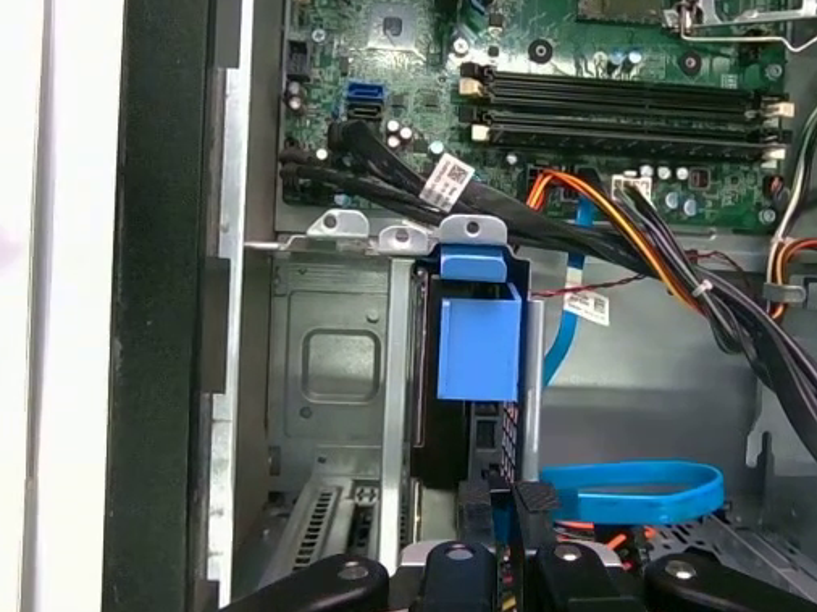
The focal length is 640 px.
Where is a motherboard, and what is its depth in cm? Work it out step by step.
Location: (481, 13)
Edge pixels: (287, 34), (784, 52)
Apparent size = √((784 - 287)² + (52 - 34)²) = 497 px
Physical size ≈ 24.5 cm
Depth = focal length · physical size / apparent size = 640 · 24.5 / 497 = 31.5 cm
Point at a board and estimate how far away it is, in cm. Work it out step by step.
Location: (362, 18)
Edge pixels: (288, 33), (781, 52)
Apparent size = √((781 - 288)² + (52 - 33)²) = 493 px
Physical size ≈ 24.3 cm
Depth = focal length · physical size / apparent size = 640 · 24.3 / 493 = 31.5 cm
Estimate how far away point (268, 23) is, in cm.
26.7
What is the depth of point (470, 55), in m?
0.31
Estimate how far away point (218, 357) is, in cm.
15.0
